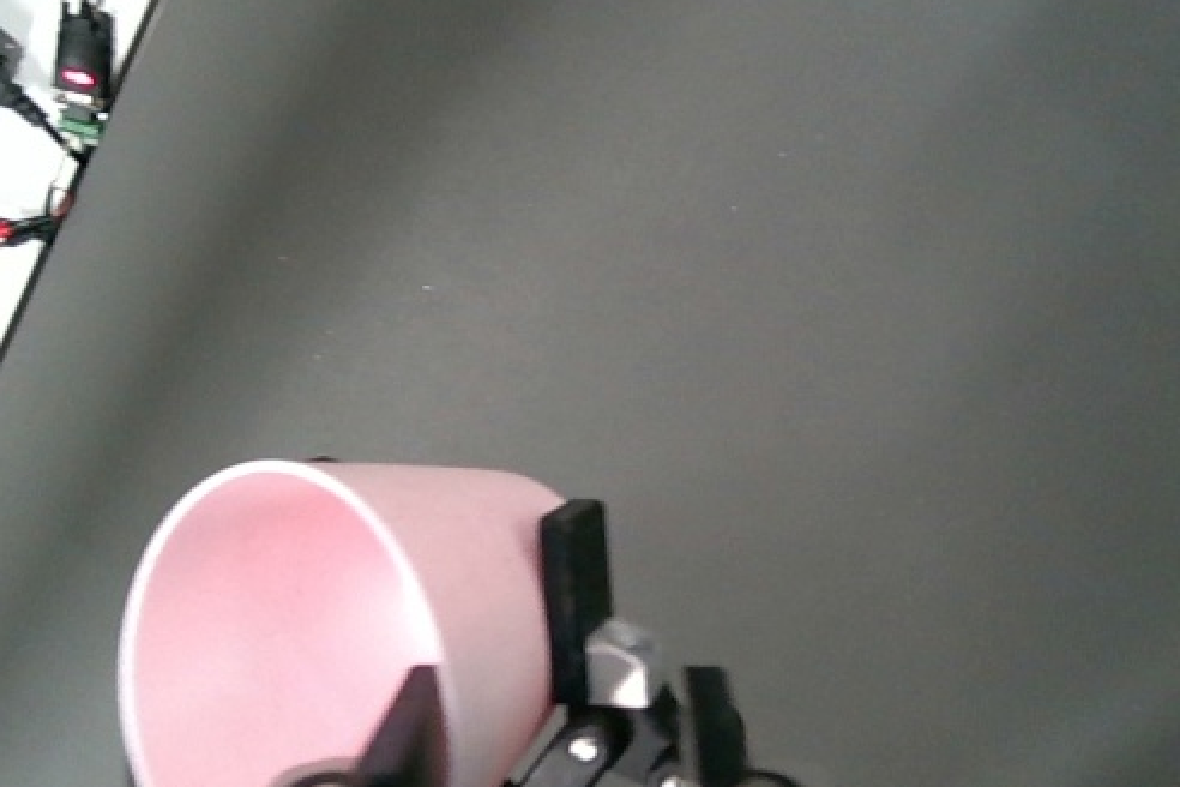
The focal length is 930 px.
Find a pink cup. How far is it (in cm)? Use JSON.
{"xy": [293, 591], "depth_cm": 19.6}
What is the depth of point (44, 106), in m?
0.632
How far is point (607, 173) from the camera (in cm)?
57.1
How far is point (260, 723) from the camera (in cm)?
18.8
